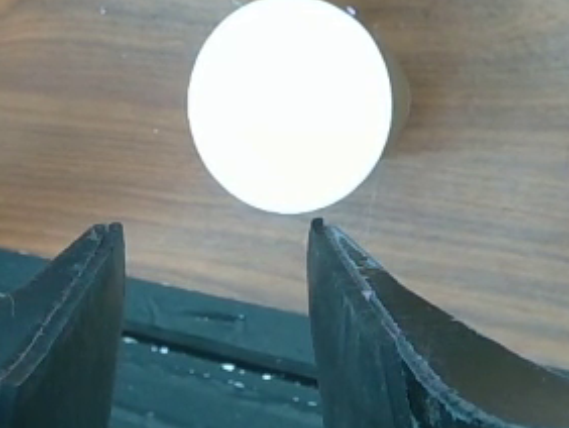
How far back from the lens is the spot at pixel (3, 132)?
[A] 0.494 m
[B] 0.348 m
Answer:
[A] 0.494 m
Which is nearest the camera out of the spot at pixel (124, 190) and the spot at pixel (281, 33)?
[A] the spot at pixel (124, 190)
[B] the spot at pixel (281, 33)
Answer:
[B] the spot at pixel (281, 33)
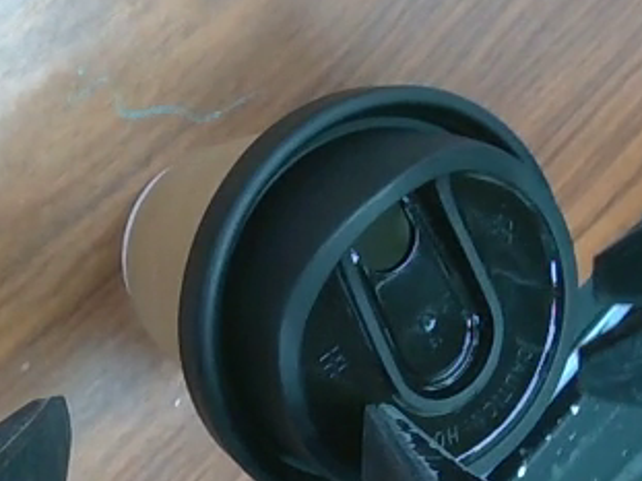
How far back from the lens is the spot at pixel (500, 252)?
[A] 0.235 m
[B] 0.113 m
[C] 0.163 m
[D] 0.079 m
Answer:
[C] 0.163 m
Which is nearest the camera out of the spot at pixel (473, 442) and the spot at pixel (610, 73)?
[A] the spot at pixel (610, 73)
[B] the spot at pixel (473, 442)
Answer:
[B] the spot at pixel (473, 442)
